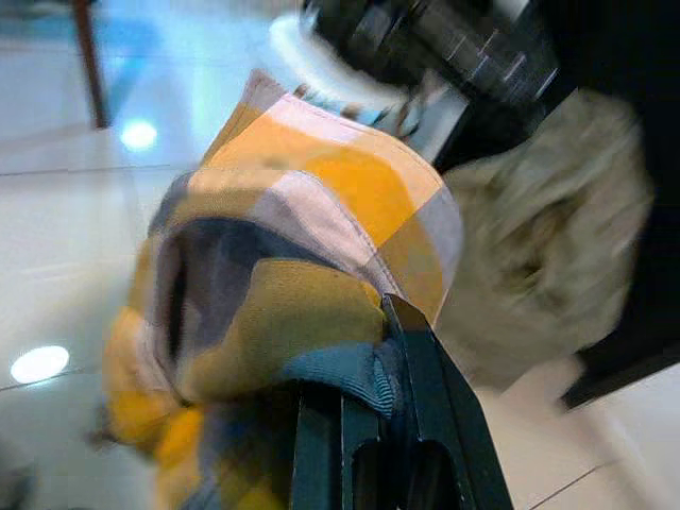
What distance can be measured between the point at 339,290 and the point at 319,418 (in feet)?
0.080

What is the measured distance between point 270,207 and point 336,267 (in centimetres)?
2.0

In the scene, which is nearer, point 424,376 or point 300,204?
point 424,376

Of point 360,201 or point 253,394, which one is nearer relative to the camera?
point 253,394

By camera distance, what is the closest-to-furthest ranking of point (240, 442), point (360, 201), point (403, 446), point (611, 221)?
point (403, 446), point (240, 442), point (360, 201), point (611, 221)

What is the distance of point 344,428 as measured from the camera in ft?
0.222

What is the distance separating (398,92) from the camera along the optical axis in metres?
1.006

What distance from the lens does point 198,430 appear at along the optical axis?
108mm

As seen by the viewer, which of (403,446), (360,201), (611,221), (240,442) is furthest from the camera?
(611,221)

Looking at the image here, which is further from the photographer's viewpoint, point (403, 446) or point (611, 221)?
point (611, 221)

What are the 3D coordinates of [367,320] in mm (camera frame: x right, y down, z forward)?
(5, 14, 84)

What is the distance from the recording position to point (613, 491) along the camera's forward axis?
0.962m

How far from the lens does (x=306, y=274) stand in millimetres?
84

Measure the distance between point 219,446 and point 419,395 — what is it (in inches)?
2.04

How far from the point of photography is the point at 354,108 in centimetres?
94.7

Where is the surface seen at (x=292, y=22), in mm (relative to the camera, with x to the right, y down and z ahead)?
(-118, -560, 1069)

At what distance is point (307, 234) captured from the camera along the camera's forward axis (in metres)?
0.095

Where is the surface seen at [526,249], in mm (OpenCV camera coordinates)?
(377, 5, 865)

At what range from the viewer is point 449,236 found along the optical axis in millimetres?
151

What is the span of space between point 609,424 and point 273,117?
3.693ft

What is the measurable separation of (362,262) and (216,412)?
52 millimetres

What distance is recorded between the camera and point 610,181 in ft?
2.753

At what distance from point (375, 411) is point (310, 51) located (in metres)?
1.061
